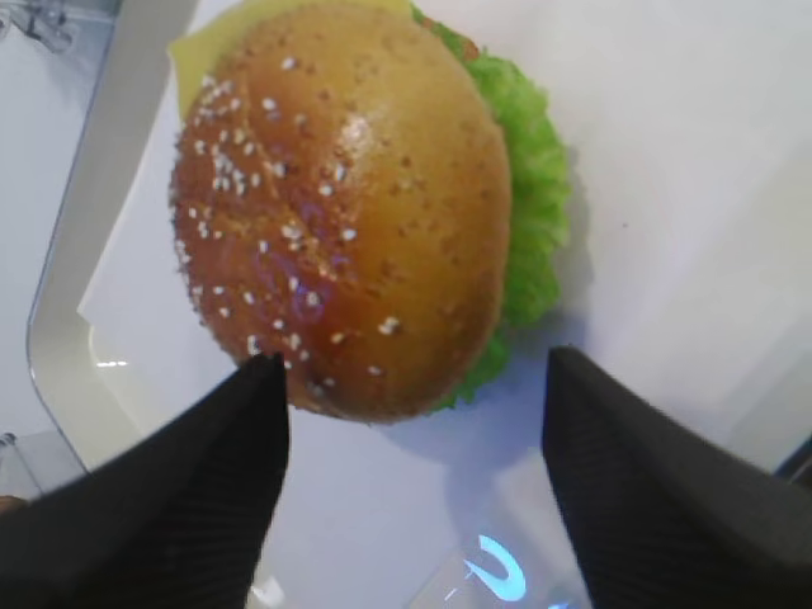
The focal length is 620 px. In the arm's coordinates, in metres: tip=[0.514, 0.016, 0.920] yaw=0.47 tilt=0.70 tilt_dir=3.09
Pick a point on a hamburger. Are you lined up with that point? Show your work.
Hamburger: pixel (344, 204)
Going straight down, the gripper lands at: (427, 413)
Gap right in the image ≈ -0.006 m
Gap up in the image ≈ 0.041 m
Image right, in the arm's axes = (cos(yaw), sin(yaw)) = (cos(0.47), sin(0.47)) = (0.892, 0.453)
Image up, in the arm's axes = (-sin(yaw), cos(yaw)) = (-0.453, 0.892)
Move = gap right × image right + gap up × image up = -0.006 × (0.892, 0.453) + 0.041 × (-0.453, 0.892) = (-0.024, 0.034) m
Target = tip + move = (0.514, 0.016) + (-0.024, 0.034) = (0.490, 0.050) m
Distance to move = √((-0.024)² + 0.034²) = 0.042 m
Lined up (within 0.02 m)? 0.042 ≥ 0.02, so no
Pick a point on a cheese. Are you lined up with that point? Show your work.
Cheese: pixel (197, 57)
Going straight down, the gripper lands at: (427, 413)
Gap right in the image ≈ -0.076 m
Gap up in the image ≈ 0.085 m
Image right, in the arm's axes = (cos(yaw), sin(yaw)) = (cos(0.47), sin(0.47)) = (0.892, 0.453)
Image up, in the arm's axes = (-sin(yaw), cos(yaw)) = (-0.453, 0.892)
Move = gap right × image right + gap up × image up = -0.076 × (0.892, 0.453) + 0.085 × (-0.453, 0.892) = (-0.106, 0.041) m
Target = tip + move = (0.514, 0.016) + (-0.106, 0.041) = (0.408, 0.057) m
Distance to move = √((-0.106)² + 0.041²) = 0.114 m
Lined up (within 0.02 m)? 0.114 ≥ 0.02, so no
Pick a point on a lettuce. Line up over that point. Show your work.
Lettuce: pixel (533, 190)
Going straight down, the gripper lands at: (427, 413)
Gap right in the image ≈ 0.006 m
Gap up in the image ≈ 0.046 m
Image right, in the arm's axes = (cos(yaw), sin(yaw)) = (cos(0.47), sin(0.47)) = (0.892, 0.453)
Image up, in the arm's axes = (-sin(yaw), cos(yaw)) = (-0.453, 0.892)
Move = gap right × image right + gap up × image up = 0.006 × (0.892, 0.453) + 0.046 × (-0.453, 0.892) = (-0.015, 0.044) m
Target = tip + move = (0.514, 0.016) + (-0.015, 0.044) = (0.499, 0.060) m
Distance to move = √((-0.015)² + 0.044²) = 0.046 m
Lined up to begin with (within 0.02 m)? 0.046 ≥ 0.02, so no
